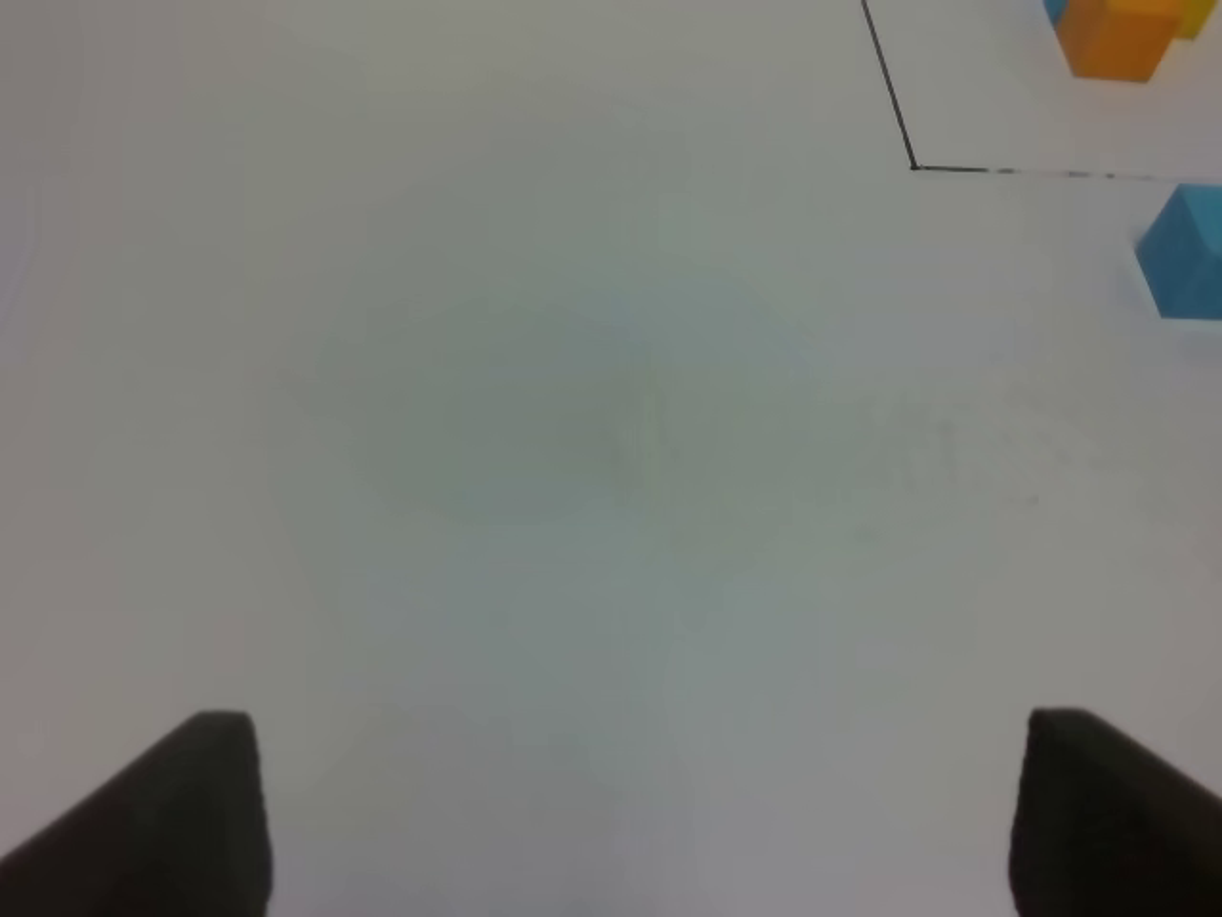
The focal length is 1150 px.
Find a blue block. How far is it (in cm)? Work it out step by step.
Location: (1180, 247)
Edges: (1179, 188), (1179, 318)
Apparent size = 318 - 188 = 130 px
True size ≈ 5.2 cm
Depth = focal length * true size / apparent size = 1150 * 5.2 / 130 = 46.0 cm
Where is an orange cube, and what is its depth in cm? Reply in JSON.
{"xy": [1114, 39], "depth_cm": 55.1}
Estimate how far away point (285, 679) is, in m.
0.356
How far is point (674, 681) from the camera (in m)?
0.370
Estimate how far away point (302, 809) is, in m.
0.335
